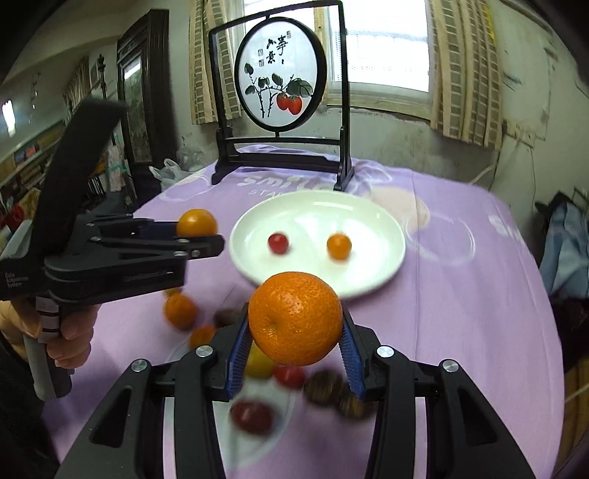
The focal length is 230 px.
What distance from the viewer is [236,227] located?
1.132 feet

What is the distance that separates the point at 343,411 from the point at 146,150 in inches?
73.03

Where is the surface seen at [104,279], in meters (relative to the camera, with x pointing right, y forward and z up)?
(-0.090, 0.077, -0.013)

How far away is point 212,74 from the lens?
0.434 m

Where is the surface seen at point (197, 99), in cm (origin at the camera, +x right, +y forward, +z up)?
(-51.9, 92.2, 80.2)

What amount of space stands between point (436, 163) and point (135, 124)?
1.999 m

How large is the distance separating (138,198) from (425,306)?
2217mm

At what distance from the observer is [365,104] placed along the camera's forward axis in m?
0.872

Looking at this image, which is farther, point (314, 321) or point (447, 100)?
point (447, 100)

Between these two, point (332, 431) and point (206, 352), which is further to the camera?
point (332, 431)

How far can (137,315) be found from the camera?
0.257 m

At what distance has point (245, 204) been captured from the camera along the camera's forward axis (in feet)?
1.497

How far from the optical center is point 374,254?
1.052ft

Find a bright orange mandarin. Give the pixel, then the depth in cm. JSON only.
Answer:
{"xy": [294, 316], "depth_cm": 8.8}

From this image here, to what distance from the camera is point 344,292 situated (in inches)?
9.20

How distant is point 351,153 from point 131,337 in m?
1.149

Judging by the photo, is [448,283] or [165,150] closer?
[448,283]

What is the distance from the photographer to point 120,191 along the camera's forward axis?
1489 mm
